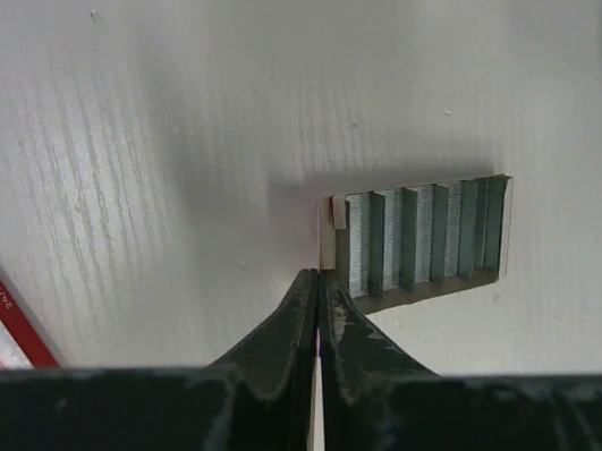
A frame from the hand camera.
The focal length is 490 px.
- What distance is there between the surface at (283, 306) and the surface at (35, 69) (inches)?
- 4 inches
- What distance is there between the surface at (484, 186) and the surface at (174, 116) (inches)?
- 4 inches
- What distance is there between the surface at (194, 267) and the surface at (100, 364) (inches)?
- 2 inches
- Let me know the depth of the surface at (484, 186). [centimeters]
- 17 centimeters
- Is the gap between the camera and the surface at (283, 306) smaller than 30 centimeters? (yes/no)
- yes
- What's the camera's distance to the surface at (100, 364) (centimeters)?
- 17 centimeters
